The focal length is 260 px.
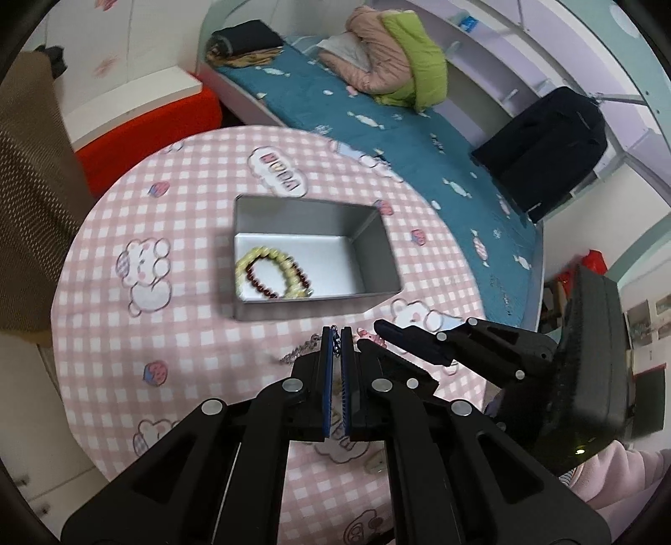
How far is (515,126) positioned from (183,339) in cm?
159.1

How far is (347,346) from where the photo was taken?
0.345 ft

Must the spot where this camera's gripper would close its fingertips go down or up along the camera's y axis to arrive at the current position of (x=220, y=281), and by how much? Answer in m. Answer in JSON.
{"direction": "up", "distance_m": 0.024}

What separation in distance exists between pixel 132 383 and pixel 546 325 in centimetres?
192.4

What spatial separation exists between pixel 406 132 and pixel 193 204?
111.7 cm

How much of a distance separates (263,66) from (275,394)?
132.7 cm

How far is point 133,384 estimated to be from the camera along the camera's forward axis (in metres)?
0.159

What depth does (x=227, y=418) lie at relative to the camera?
0.207 ft

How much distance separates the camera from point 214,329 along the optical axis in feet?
0.697

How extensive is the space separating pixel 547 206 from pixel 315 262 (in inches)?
58.44

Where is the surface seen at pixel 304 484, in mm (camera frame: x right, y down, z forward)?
(-29, 203, 180)

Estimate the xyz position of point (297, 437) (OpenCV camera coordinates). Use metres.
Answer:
(-0.012, 0.052, 0.067)

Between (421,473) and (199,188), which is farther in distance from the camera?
(199,188)

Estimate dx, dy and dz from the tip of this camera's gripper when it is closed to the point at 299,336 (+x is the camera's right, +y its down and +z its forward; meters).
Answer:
(-0.034, 0.029, 0.112)

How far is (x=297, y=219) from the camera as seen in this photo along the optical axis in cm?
25.4

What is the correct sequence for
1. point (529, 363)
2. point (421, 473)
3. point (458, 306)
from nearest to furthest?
1. point (421, 473)
2. point (529, 363)
3. point (458, 306)

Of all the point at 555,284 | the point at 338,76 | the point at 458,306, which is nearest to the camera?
the point at 458,306

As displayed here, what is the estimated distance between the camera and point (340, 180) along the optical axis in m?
0.348

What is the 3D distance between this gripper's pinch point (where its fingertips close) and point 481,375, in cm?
10.5

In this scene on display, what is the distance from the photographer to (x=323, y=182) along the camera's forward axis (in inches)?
13.12

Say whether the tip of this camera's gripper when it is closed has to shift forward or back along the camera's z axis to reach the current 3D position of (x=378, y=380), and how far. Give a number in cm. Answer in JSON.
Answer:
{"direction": "back", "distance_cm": 5.1}

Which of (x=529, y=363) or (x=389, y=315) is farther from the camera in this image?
(x=389, y=315)

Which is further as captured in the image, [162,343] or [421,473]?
[162,343]

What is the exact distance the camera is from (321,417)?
69 mm

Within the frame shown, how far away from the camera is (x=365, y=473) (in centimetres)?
20.4

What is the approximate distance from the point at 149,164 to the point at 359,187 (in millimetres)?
291

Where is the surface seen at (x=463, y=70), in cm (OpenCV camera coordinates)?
(76.5, -119.6, 104.7)
